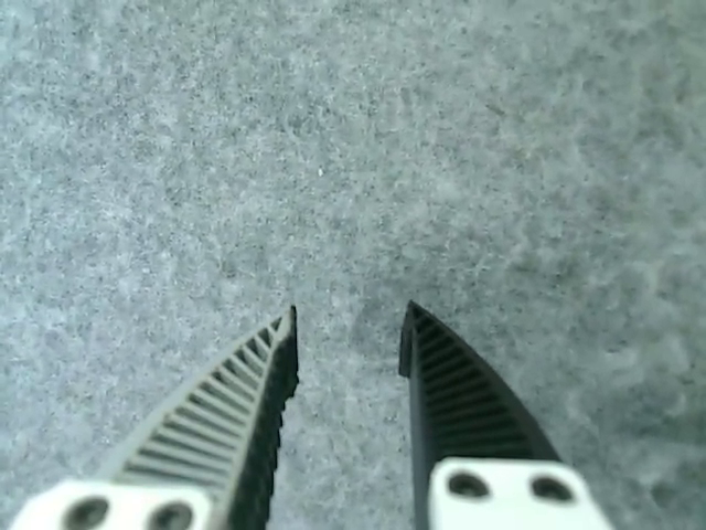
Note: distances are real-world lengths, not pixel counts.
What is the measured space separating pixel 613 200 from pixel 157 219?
0.144 meters

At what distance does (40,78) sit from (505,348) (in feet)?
0.593

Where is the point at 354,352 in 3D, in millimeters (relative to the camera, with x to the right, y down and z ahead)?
(1, 26, 158)

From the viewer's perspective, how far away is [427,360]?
108 millimetres

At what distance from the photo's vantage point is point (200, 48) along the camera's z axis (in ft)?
0.541

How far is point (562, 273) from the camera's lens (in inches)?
5.88

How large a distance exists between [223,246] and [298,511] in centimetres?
8.9

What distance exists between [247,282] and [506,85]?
0.101 m

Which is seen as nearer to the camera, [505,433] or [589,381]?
[505,433]

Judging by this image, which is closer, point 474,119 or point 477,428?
point 477,428

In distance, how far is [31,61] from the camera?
174 mm

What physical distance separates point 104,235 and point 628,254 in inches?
6.58

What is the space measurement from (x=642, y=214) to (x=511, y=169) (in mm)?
40

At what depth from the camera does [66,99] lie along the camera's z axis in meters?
0.172

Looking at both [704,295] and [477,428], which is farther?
[704,295]

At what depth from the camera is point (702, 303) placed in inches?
5.65

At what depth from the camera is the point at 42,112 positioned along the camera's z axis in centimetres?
17.3

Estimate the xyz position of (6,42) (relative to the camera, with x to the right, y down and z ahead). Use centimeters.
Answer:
(-12.1, -8.0, 17.3)

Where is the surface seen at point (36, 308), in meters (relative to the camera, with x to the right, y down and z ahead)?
(-0.110, 0.013, 0.174)

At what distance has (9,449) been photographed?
0.579 feet

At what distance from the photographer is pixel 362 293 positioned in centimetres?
15.8
